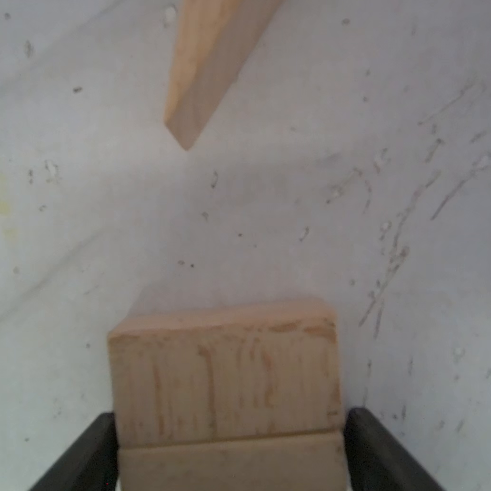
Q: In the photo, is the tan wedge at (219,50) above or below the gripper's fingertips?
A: above
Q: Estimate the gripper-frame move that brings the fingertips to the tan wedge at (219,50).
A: 0.4 centimetres left, 9.3 centimetres up, 2.9 centimetres forward
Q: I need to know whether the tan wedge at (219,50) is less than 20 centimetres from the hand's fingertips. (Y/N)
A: Y
